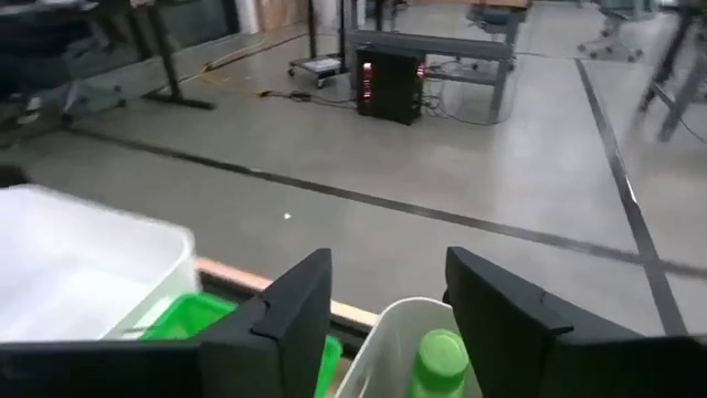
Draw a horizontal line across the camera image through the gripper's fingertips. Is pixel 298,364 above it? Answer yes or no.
no

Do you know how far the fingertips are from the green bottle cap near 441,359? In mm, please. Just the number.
71

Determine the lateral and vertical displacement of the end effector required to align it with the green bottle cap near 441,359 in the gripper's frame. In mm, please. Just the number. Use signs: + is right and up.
[24, -62]

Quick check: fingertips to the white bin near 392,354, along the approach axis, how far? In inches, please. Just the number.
2.5

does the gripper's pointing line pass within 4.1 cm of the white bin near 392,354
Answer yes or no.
no

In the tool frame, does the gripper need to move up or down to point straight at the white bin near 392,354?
down

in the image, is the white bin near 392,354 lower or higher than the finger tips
lower

